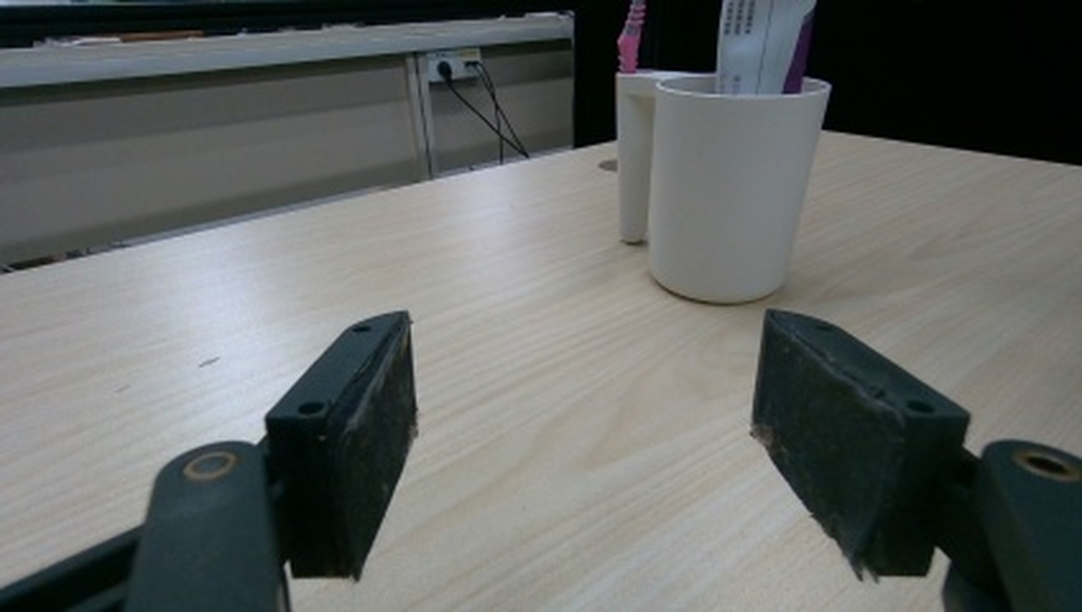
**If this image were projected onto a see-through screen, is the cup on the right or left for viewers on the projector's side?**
right

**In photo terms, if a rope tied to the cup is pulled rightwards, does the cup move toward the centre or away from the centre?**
away from the centre

